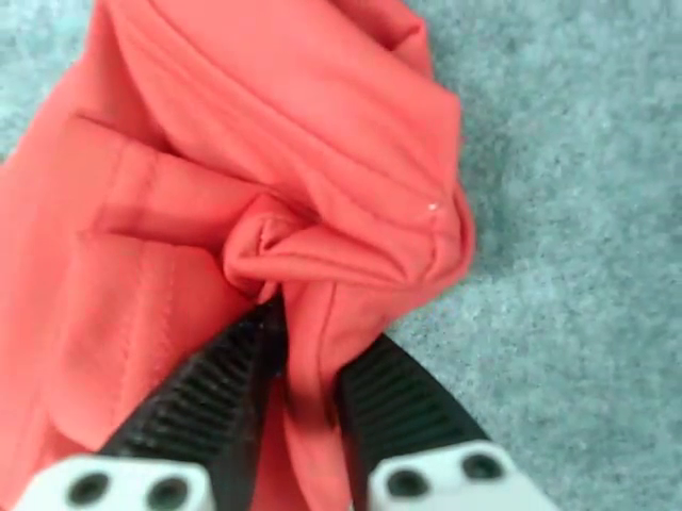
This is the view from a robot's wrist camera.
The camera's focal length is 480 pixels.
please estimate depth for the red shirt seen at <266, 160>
3.7 in
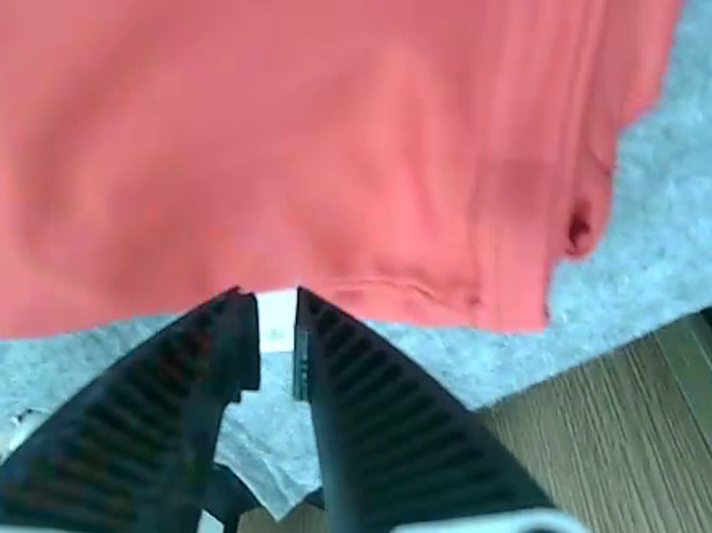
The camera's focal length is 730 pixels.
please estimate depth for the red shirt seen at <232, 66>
6.5 in
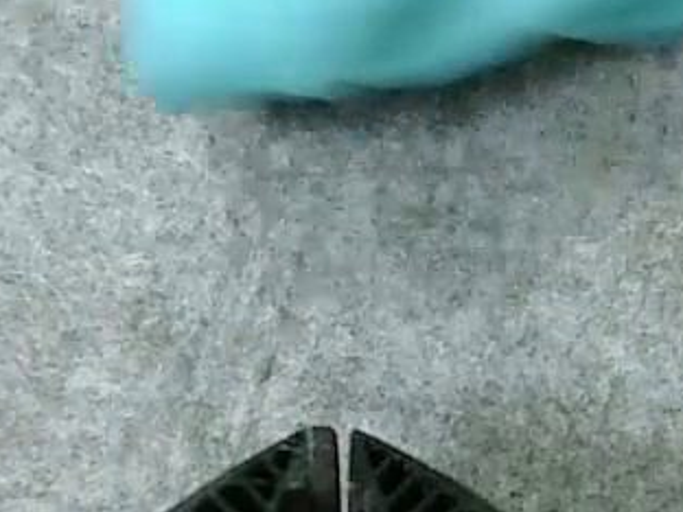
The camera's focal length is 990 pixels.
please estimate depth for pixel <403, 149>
5.9 in
